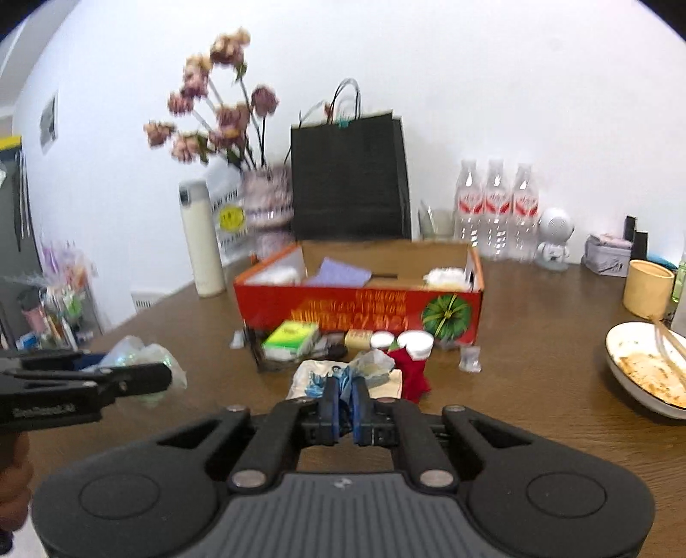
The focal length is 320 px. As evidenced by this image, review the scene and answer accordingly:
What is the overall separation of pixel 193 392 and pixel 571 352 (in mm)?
448

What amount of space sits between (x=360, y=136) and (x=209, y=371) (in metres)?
0.531

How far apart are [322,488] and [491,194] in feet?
2.255

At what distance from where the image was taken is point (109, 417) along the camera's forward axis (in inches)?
11.00

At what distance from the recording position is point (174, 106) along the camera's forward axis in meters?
0.566

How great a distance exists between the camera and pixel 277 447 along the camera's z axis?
0.068 m

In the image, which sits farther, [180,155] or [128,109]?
[128,109]

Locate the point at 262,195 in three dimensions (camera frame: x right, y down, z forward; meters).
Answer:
(-0.191, -0.270, 0.701)

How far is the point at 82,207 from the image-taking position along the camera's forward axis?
3.905 feet

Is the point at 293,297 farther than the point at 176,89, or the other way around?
the point at 176,89

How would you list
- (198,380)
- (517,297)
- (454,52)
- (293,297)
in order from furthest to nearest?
(454,52)
(517,297)
(293,297)
(198,380)

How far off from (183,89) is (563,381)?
31.71 inches

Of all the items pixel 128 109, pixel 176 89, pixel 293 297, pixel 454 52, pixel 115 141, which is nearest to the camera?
pixel 293 297

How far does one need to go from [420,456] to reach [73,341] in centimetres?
205.7

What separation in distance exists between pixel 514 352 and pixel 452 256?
249 millimetres

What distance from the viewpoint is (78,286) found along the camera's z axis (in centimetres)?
135.9

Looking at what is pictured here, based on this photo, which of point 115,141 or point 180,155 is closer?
point 180,155

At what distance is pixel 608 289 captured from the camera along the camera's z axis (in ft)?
1.523

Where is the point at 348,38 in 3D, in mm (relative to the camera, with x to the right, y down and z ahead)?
(12, -659, 566)

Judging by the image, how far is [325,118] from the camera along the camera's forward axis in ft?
2.121

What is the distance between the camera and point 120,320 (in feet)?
4.681

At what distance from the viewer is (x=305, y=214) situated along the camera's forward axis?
0.699 metres

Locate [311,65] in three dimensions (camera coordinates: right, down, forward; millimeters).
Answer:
(-82, -614, 627)
